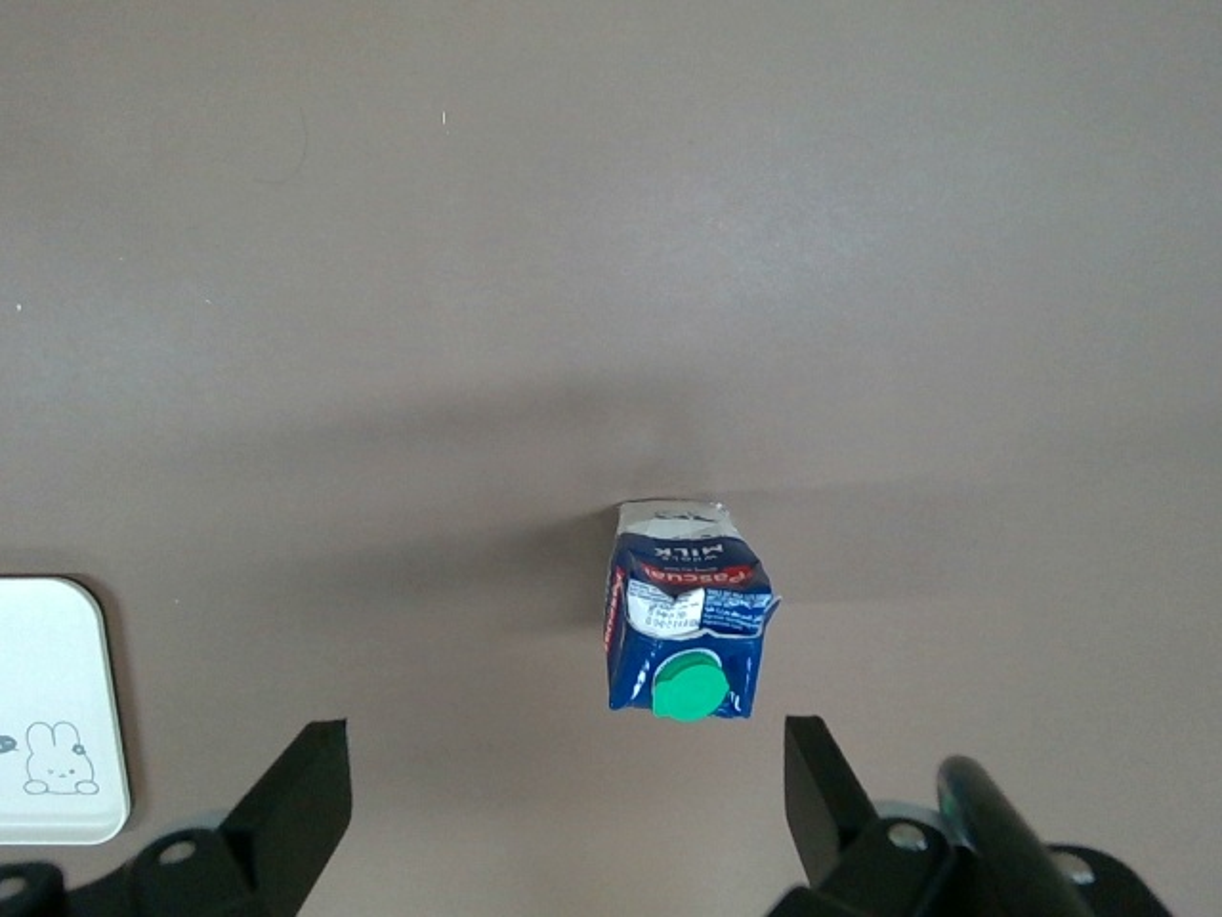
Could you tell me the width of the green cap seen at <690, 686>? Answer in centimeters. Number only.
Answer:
3.4
